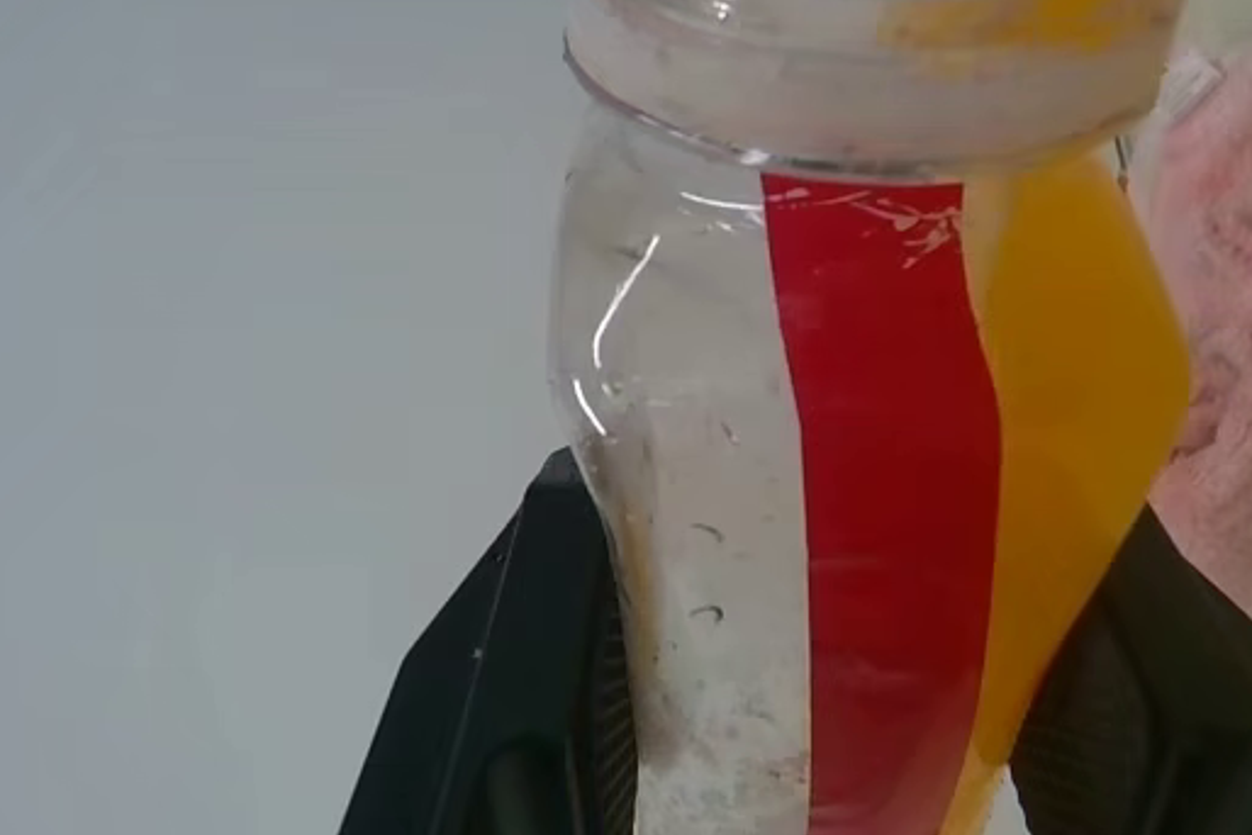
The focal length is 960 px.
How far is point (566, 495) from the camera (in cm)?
7.7
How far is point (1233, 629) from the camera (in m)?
0.064
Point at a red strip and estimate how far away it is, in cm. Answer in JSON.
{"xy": [929, 524], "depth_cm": 6.2}
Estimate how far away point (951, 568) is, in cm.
6.3
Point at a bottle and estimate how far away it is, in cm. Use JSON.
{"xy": [870, 561], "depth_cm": 6.3}
